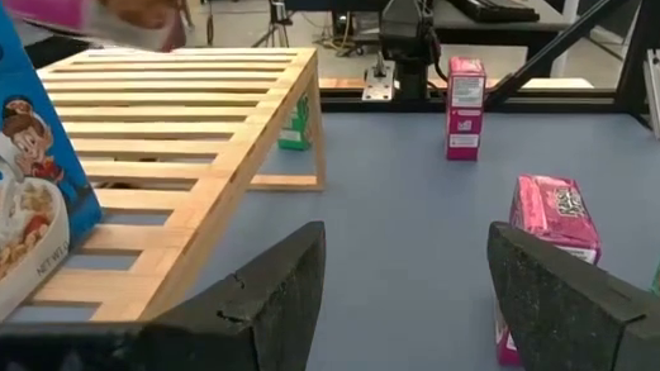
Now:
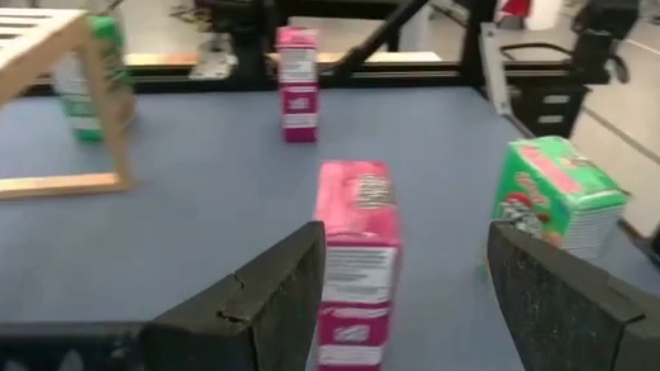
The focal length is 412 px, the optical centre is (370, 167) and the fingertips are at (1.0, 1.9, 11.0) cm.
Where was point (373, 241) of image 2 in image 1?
[575, 243]
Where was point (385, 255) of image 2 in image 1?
[586, 255]
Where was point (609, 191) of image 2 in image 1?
out of view
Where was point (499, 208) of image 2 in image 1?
out of view
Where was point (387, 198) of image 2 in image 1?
[580, 208]
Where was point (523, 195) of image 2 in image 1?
out of view
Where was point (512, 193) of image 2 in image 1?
out of view
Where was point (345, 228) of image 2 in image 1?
[549, 231]
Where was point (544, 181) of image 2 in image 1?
out of view
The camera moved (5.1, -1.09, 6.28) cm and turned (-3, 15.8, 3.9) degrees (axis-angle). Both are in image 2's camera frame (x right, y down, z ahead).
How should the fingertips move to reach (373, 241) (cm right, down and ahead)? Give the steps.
Match in image 1: (575, 243)
Lens distortion: small
With the camera's turn undone = (575, 243) rotated by (3, -15.8, -3.9) degrees = (450, 206)
Parallax in x = 450 - 373 = 77 px
Pixels from centre = 450 - 370 = 80 px
Depth = (focal length * move right - pixels from centre * move ahead) / parallax = (412 * 5.1 - 80 * 6.28) / 77 = (2101.2 - 502.4) / 77 = 1598.8 / 77 = 20.8 cm
Right of the camera = (x - centre x) * depth / focal length = (373 - 370) * 20.8 / 412 = 0.2 cm
Down from the camera = (y - centre y) * depth / focal length = (241 - 167) * 20.8 / 412 = 3.7 cm
Offset = (right, down, depth) - fingertips = (0.2, 3.7, 20.8) - (1.0, 1.9, 11.0) = (-0.8, 1.8, 9.8) cm
Between the fingers? no
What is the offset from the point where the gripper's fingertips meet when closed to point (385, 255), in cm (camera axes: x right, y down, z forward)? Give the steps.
Match in image 1: (586, 255)
Lens distortion: small
With the camera's turn undone = (586, 255) rotated by (3, -15.8, -3.9) degrees = (460, 216)
Parallax in x = 460 - 385 = 75 px
Pixels from centre = 460 - 370 = 90 px
Depth = (focal length * move right - pixels from centre * move ahead) / parallax = (412 * 5.1 - 90 * 6.28) / 75 = (2101.2 - 565.2) / 75 = 1536 / 75 = 20.5 cm
Right of the camera = (x - centre x) * depth / focal length = (385 - 370) * 20.5 / 412 = 0.7 cm
Down from the camera = (y - centre y) * depth / focal length = (255 - 167) * 20.5 / 412 = 4.4 cm
Offset = (right, down, depth) - fingertips = (0.7, 4.4, 20.5) - (1.0, 1.9, 11.0) = (-0.3, 2.5, 9.5) cm
Between the fingers? no
